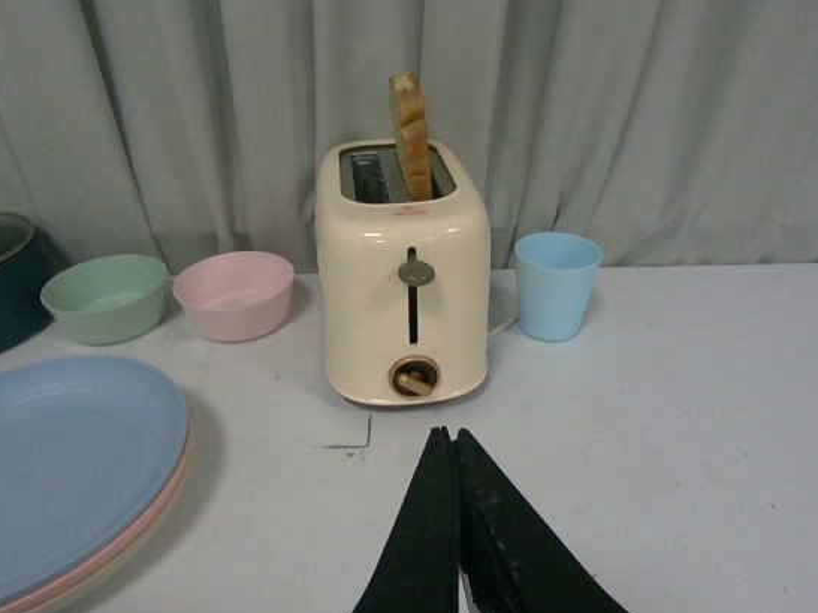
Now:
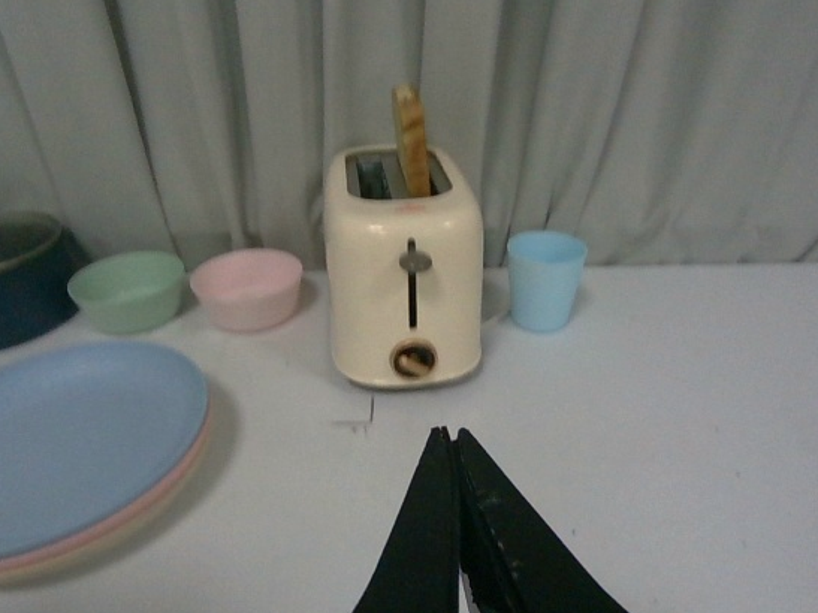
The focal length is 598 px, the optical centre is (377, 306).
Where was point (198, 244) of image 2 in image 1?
[182, 245]
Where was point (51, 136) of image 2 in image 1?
[20, 131]
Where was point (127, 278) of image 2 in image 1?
[107, 283]
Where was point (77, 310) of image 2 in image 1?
[51, 319]
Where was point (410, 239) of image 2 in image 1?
[410, 248]
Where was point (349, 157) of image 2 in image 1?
[343, 154]
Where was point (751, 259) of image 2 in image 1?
[772, 259]
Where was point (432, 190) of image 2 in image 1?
[434, 191]
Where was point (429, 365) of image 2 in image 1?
[432, 384]
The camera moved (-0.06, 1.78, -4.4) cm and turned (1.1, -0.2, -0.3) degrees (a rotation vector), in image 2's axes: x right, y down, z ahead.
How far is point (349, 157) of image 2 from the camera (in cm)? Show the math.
Match in image 1: (343, 154)
Lens distortion: small
Without the rotation = (343, 154) rotated by (-1.1, 0.2, 0.3) degrees = (346, 166)
Disparity in y = 166 - 157 = 9 px, too small to triangulate
Estimated depth ≈ 60.3 cm
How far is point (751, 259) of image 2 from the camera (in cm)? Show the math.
Match in image 1: (772, 259)
Lens distortion: small
Without the rotation = (772, 259) rotated by (-1.1, 0.2, 0.3) degrees = (775, 273)
Disparity in x = 775 - 751 = 24 px
Pixels from centre = 775 - 377 = 398 px
Depth = (focal length · move right - pixels from centre · move ahead) / disparity = (598 · (-0.06) - 398 · (-4.4)) / 24 = (-35.88 - (-1751.2)) / 24 = 1715.32 / 24 = 71.5 cm
